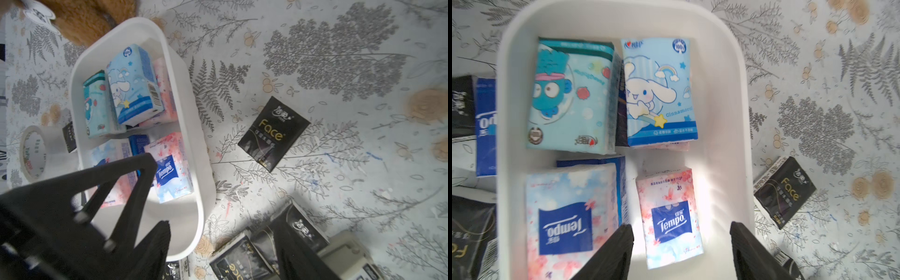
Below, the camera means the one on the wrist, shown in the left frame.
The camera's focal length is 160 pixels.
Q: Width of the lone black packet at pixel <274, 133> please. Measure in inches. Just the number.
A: 2.4
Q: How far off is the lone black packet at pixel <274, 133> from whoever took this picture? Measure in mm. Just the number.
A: 163
